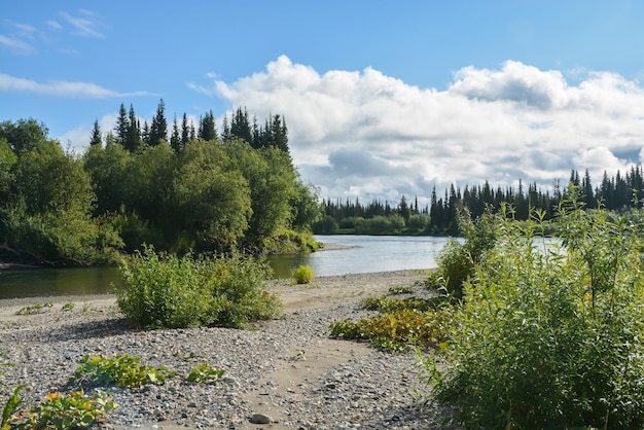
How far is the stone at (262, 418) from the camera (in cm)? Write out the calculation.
Edges: (249, 418), (271, 419)
Physical span ≈ 24.4 cm
Apparent span = √((271 − 249)² + (419 − 418)²) = 22 px
Focal length ≈ 540 px
Depth = focal length × physical span / apparent span = 540 × 24.4 / 22 = 598.9 cm
